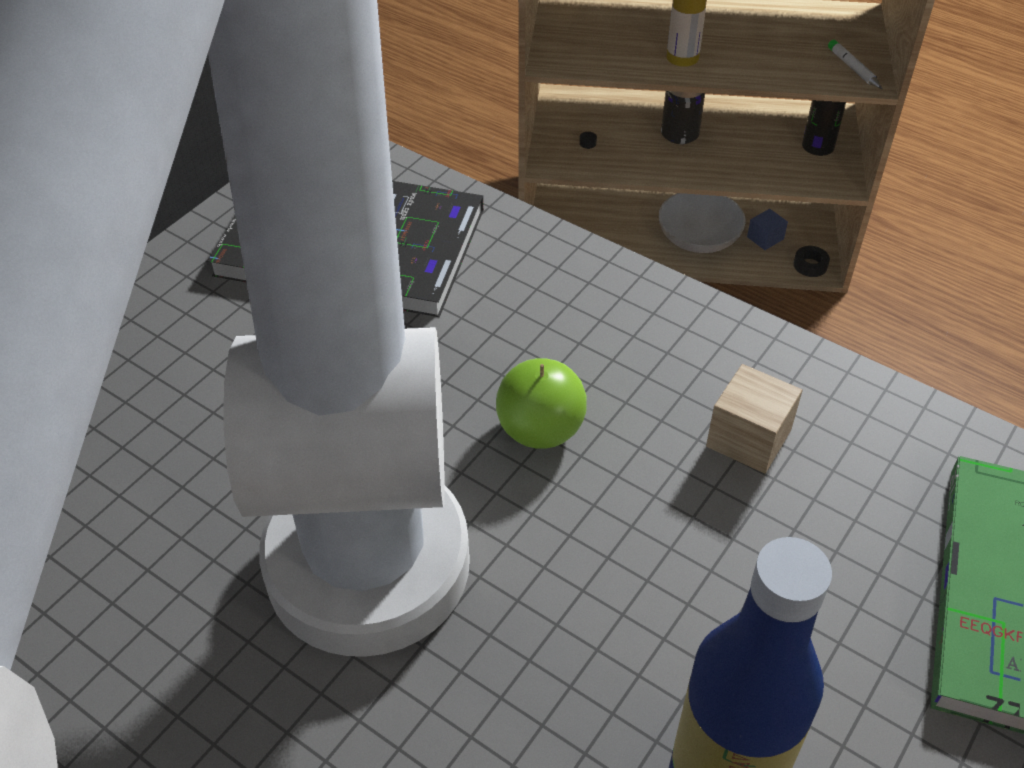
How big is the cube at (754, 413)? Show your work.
Actual span ≈ 6.1 cm
Edges: (734, 458), (771, 376)
Span in the image = √((771 - 734)² + (458 - 376)²) = 90 px
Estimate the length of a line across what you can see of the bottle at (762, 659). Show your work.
Actual span ≈ 5.5 cm
Edges: (700, 644), (822, 674)
Span in the image = √((822 - 700)² + (674 - 644)²) = 126 px
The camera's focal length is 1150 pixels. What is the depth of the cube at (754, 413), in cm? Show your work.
Depth = focal length · actual span / span in the image = 1150 · 6.1 / 90 = 77.9 cm
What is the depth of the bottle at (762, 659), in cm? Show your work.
Depth = focal length · actual span / span in the image = 1150 · 5.5 / 126 = 50.2 cm
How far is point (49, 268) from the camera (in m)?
0.305
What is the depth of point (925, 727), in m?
0.664
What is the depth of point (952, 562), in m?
0.715
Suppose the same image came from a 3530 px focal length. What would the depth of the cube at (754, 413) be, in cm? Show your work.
Depth = focal length · actual span / span in the image = 3530 · 6.1 / 90 = 239.3 cm
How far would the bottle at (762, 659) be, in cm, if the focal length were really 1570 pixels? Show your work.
Depth = focal length · actual span / span in the image = 1570 · 5.5 / 126 = 68.5 cm
